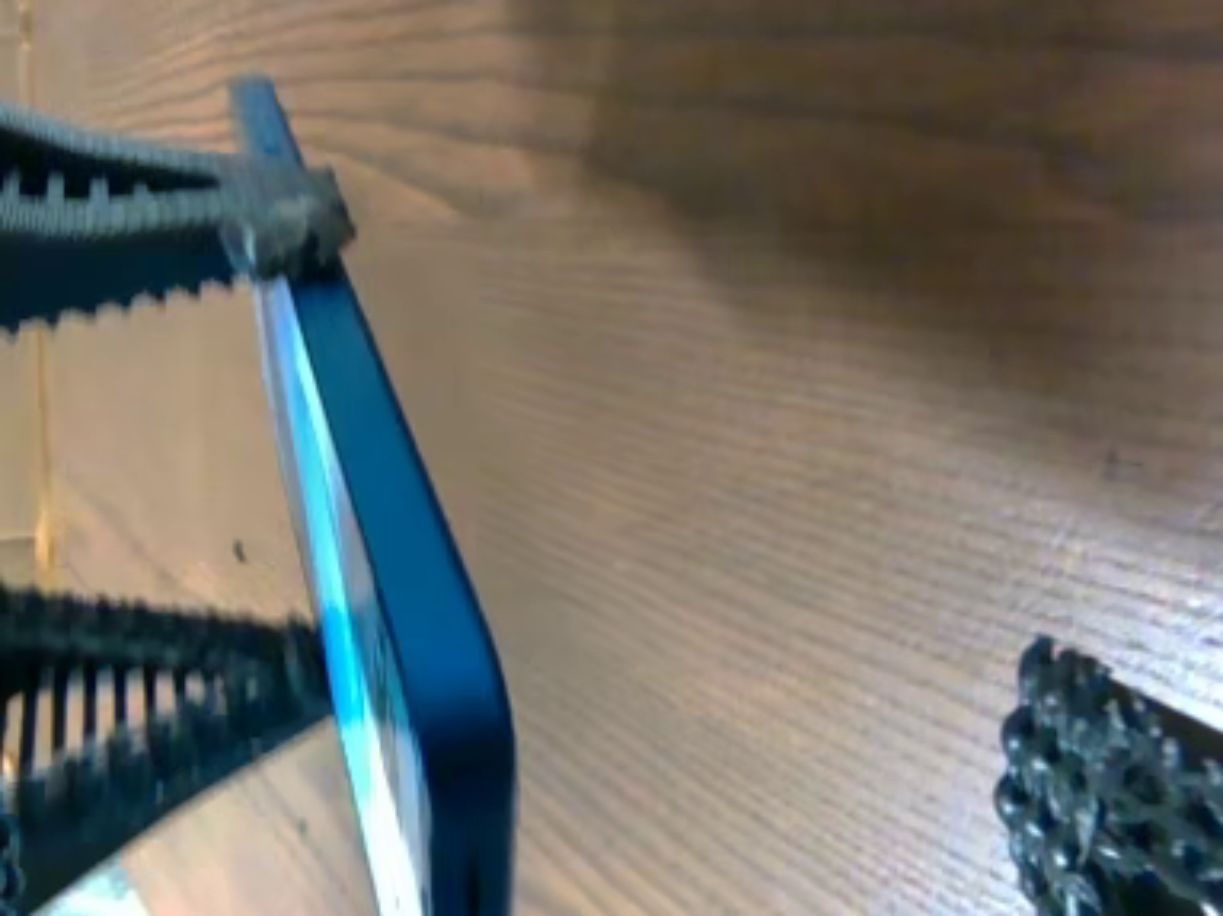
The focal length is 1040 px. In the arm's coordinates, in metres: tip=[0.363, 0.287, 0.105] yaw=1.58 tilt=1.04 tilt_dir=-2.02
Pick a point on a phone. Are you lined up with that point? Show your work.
Phone: at (419, 690)
Going straight down, the gripper lands at: (1091, 636)
Offset right in the image ≈ 0.019 m (measured in the arm's xy plane; from this camera angle, the point appears left of the landing spot)
Offset up in the image ≈ 0.017 m (measured in the arm's xy plane; from this camera angle, the point appears below the landing spot)
Image right, in the arm's axes = (cos(yaw), sin(yaw)) = (cos(1.58), sin(1.58)) = (-0.009, 1.000)
Image up, in the arm's axes = (-sin(yaw), cos(yaw)) = (-1.000, -0.009)
Move = offset right × image right + offset up × image up = 0.019 × (-0.009, 1.000) + 0.017 × (-1.000, -0.009) = (-0.017, 0.019) m
New position = tip + move = (0.363, 0.287) + (-0.017, 0.019) = (0.346, 0.306) m
Length of the move = √((-0.017)² + 0.019²) = 0.025 m
Lined up (within 0.02 m)? 0.025 ≥ 0.02, so no
